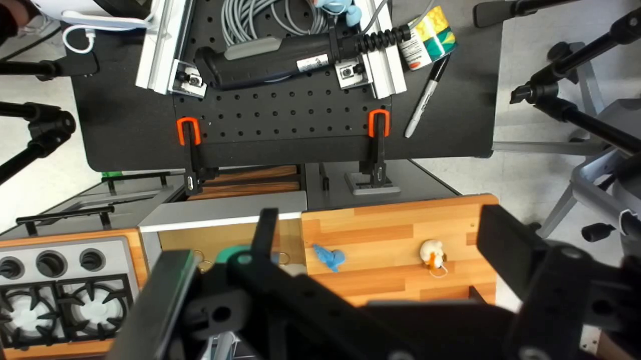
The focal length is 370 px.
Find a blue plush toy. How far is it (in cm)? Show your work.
Location: (332, 258)
Edges: (318, 245), (341, 264)
Size in the image = √((341 - 318)² + (264 - 245)²) = 30 px
Actual size ≈ 5.8 cm
Depth = focal length × actual size / size in the image = 370 × 5.8 / 30 = 71.5 cm
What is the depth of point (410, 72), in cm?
55.6
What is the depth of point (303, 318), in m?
0.082
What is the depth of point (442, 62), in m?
0.543
